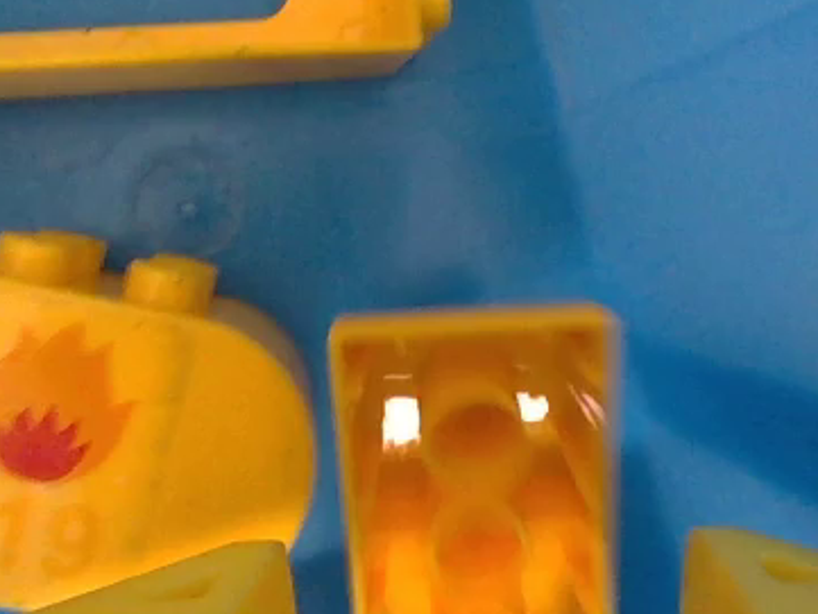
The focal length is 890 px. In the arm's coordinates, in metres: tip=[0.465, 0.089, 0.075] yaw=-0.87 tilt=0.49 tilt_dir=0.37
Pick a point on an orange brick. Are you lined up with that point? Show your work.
Orange brick: at (476, 492)
Going straight down, the gripper lands at: (456, 513)
Offset right in the image ≈ 0.003 m
Offset up in the image ≈ 0.002 m
Image right, in the arm's axes = (cos(yaw), sin(yaw)) = (cos(-0.87), sin(-0.87)) = (0.645, -0.764)
Image up, in the arm's axes = (-sin(yaw), cos(yaw)) = (0.764, 0.645)
Move = offset right · image right + offset up · image up = 0.003 · (0.645, -0.764) + 0.002 · (0.764, 0.645) = (0.003, -0.001) m
Goal = tip + move = (0.465, 0.089) + (0.003, -0.001) = (0.468, 0.088) m
Distance to move = √(0.003² + (-0.001)²) = 0.003 m
Lined up (within 0.02 m)? 0.003 < 0.02, so yes
